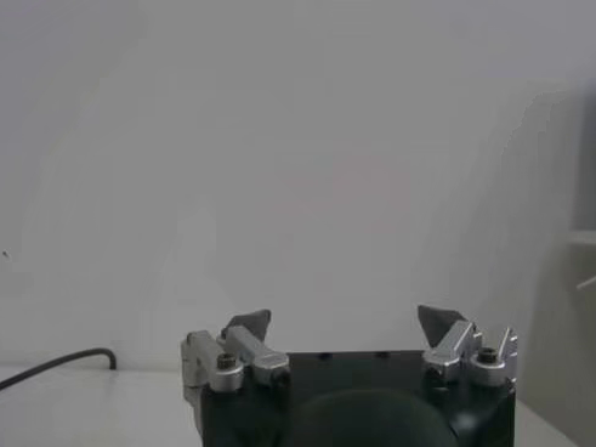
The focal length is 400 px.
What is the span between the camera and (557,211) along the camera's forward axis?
0.567 metres

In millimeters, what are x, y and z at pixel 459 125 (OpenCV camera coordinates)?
(229, -139, 552)

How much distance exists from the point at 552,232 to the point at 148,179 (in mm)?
571

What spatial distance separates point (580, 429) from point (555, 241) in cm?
29.3

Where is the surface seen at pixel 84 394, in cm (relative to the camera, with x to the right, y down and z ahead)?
(-22.3, 17.9, 44.1)

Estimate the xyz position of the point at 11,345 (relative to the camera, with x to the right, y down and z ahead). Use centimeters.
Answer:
(-34.0, 14.6, 51.1)

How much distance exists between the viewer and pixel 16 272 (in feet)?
1.671

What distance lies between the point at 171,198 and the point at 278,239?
143 millimetres

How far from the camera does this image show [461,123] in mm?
553

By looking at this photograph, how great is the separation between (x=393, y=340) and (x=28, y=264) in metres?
0.469

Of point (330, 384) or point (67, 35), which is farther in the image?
point (67, 35)

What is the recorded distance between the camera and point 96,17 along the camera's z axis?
50.9 cm

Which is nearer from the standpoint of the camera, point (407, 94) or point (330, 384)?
point (330, 384)

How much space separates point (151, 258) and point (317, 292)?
0.215 meters

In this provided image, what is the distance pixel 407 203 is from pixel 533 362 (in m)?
0.309

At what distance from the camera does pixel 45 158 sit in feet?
1.667

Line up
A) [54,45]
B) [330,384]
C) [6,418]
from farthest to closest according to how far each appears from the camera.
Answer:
[54,45] > [6,418] > [330,384]

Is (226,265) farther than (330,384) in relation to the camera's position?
Yes

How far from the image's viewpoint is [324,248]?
538mm

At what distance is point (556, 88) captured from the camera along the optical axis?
56.6cm

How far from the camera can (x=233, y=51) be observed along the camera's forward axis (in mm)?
522

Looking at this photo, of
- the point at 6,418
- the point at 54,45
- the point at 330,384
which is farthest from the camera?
the point at 54,45

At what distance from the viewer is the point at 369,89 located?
54.0cm
